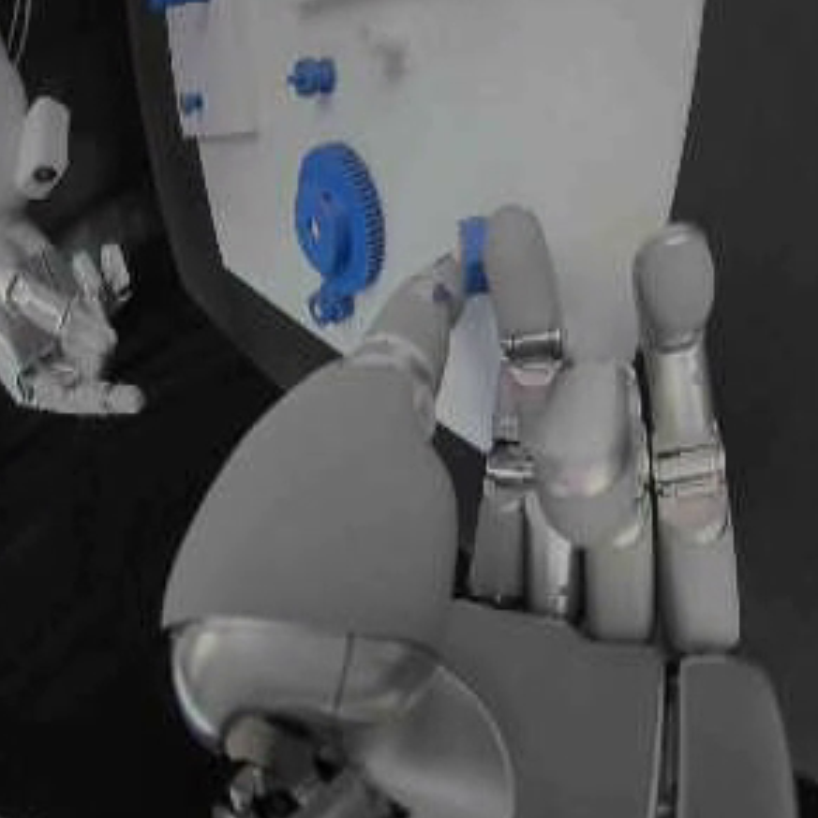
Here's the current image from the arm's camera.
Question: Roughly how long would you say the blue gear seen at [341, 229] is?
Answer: 7.5 centimetres

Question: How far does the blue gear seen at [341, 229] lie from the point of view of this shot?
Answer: 15.9 centimetres

